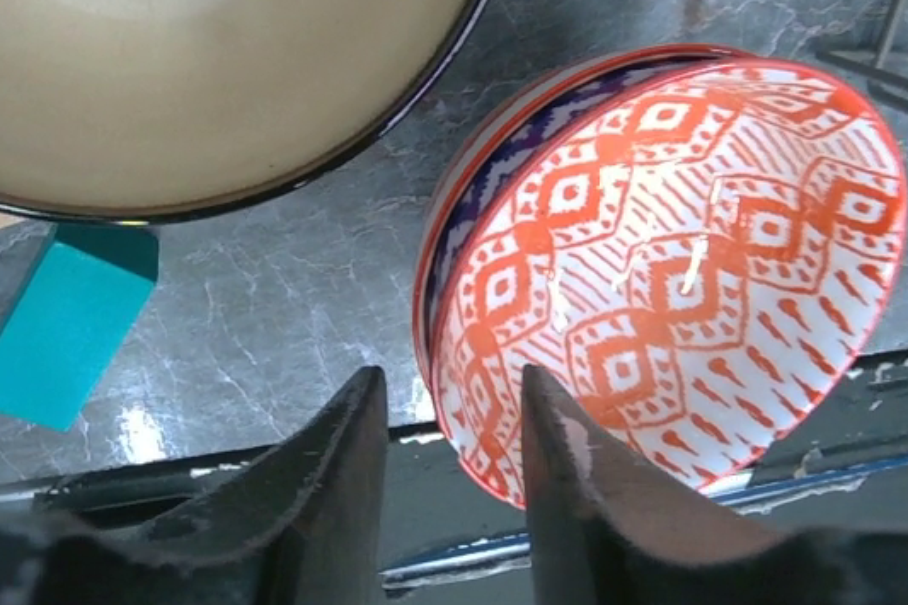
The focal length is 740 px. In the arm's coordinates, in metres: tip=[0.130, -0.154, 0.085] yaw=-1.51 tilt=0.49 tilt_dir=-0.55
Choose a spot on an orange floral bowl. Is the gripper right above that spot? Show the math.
Orange floral bowl: at (673, 270)
Spot straight below the gripper: (447, 375)
Error right in the picture ≈ 0.074 m
Error up in the picture ≈ -0.003 m
Picture right, in the arm's axes = (cos(yaw), sin(yaw)) = (cos(-1.51), sin(-1.51)) = (0.061, -0.998)
Picture up, in the arm's axes = (-sin(yaw), cos(yaw)) = (0.998, 0.061)
Move = error right * picture right + error up * picture up = 0.074 * (0.061, -0.998) + (-0.003) * (0.998, 0.061) = (0.002, -0.074) m
New position = tip + move = (0.130, -0.154) + (0.002, -0.074) = (0.132, -0.228) m
Distance to move = sqrt(0.002^2 + (-0.074)^2) = 0.074 m
Lined up (within 0.02 m)? 0.074 >= 0.02, so no
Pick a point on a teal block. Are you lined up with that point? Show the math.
Teal block: at (91, 280)
Spot straight below the gripper: (447, 375)
Error right in the picture ≈ -0.073 m
Error up in the picture ≈ 0.007 m
Picture right, in the arm's axes = (cos(yaw), sin(yaw)) = (cos(-1.51), sin(-1.51)) = (0.061, -0.998)
Picture up, in the arm's axes = (-sin(yaw), cos(yaw)) = (0.998, 0.061)
Move = error right * picture right + error up * picture up = -0.073 * (0.061, -0.998) + 0.007 * (0.998, 0.061) = (0.003, 0.073) m
New position = tip + move = (0.130, -0.154) + (0.003, 0.073) = (0.133, -0.081) m
Distance to move = sqrt(0.003^2 + 0.073^2) = 0.073 m
Lined up (within 0.02 m)? 0.073 >= 0.02, so no
